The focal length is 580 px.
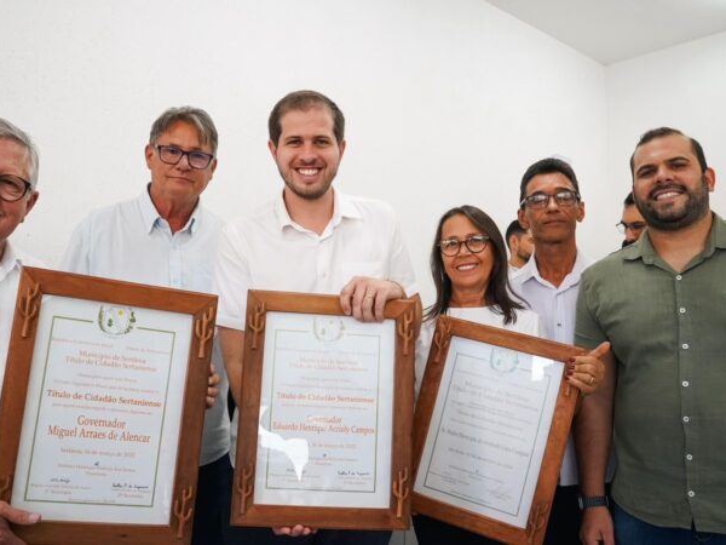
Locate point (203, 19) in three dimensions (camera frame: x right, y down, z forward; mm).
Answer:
(-806, -1276, 2908)

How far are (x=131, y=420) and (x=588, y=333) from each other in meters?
1.49

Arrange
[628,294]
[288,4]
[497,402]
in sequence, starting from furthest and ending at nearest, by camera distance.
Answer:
[288,4] > [628,294] > [497,402]

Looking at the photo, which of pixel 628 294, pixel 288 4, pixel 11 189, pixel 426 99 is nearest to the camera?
pixel 11 189

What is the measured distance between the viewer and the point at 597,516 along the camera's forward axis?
1.91m

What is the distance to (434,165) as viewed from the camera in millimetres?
4212

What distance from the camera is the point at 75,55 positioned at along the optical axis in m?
2.47

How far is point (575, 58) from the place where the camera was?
5590mm

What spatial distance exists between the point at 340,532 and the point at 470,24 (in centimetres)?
406

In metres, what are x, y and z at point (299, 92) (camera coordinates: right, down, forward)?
(-0.20, -0.56, 1.80)

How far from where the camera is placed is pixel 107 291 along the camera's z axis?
125 cm

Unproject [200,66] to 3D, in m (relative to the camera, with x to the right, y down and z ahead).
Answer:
(-0.82, -1.04, 2.89)

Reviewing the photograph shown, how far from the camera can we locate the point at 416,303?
149 cm

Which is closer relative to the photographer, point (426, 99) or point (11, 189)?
point (11, 189)

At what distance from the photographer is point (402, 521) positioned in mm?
1358

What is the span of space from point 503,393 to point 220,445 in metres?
0.99

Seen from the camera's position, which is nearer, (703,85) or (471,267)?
(471,267)

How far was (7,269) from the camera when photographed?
1.33 meters

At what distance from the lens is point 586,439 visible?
6.51 ft

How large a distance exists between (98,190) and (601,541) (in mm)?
2377

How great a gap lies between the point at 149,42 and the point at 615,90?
478cm

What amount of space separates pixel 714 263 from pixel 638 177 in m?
0.37

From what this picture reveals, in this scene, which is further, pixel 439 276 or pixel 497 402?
pixel 439 276
